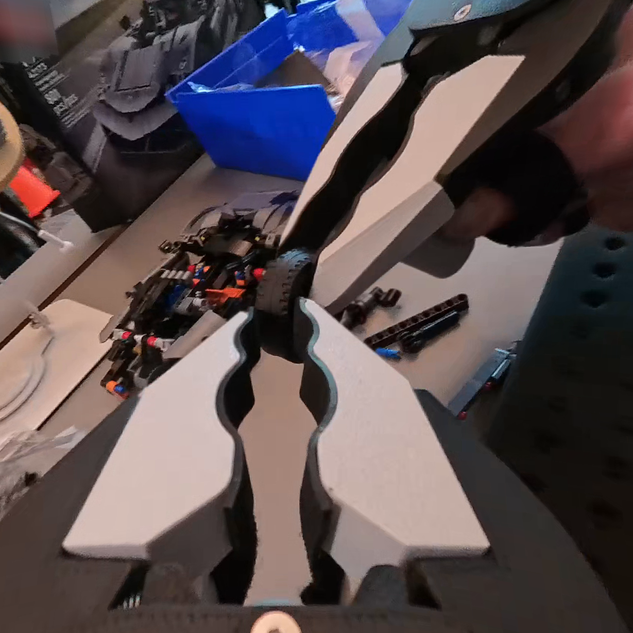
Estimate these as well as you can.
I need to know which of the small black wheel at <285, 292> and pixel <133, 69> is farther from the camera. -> Pixel <133, 69>.
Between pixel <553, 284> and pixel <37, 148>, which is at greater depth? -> Pixel <37, 148>.
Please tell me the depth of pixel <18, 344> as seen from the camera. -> 43.0 centimetres.
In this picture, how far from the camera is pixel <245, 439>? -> 26.0 centimetres.
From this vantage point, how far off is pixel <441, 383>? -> 24.5 centimetres.
